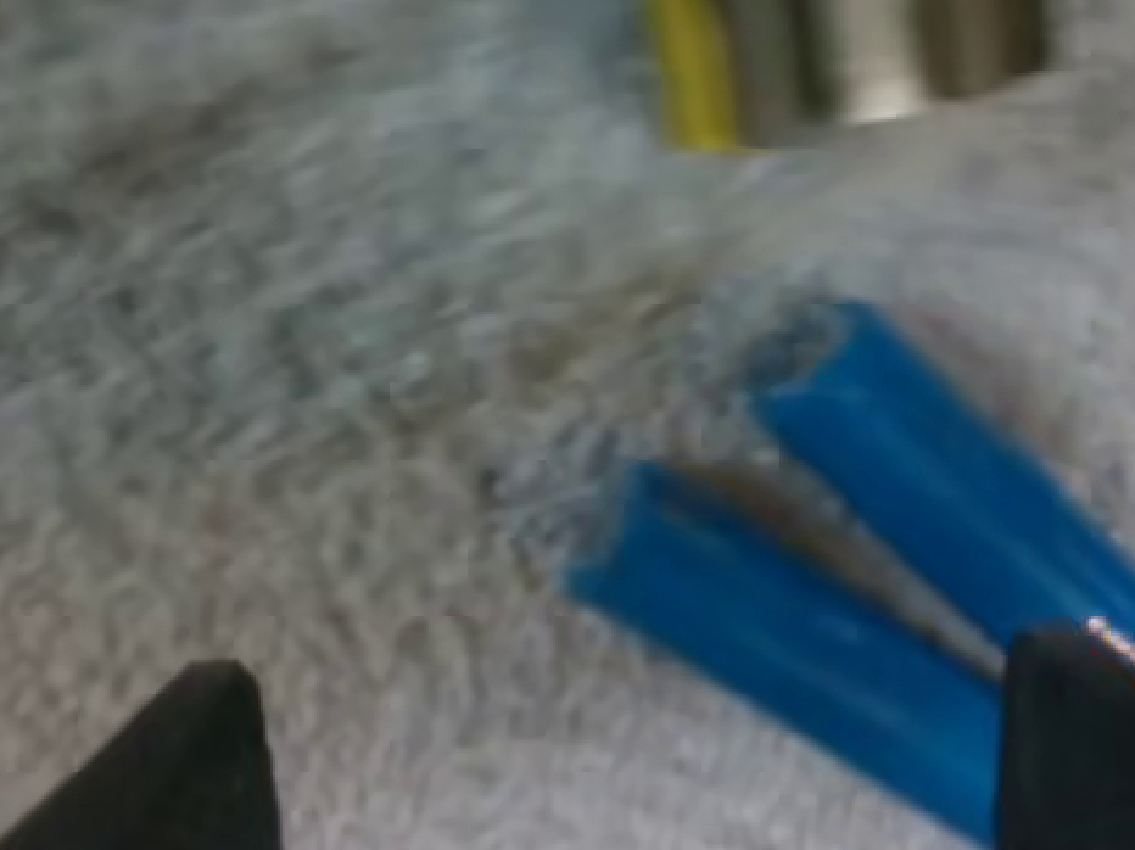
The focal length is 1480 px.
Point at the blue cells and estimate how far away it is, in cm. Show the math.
Position in the image: (960, 488)
Edges: (950, 600), (1058, 485)
Apparent size = √((1058 − 950)² + (600 − 485)²) = 158 px
Real size ≈ 1.9 cm
Depth = focal length × real size / apparent size = 1480 × 1.9 / 158 = 17.8 cm
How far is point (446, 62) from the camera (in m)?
0.167
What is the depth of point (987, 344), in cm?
17.7
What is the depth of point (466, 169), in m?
0.170
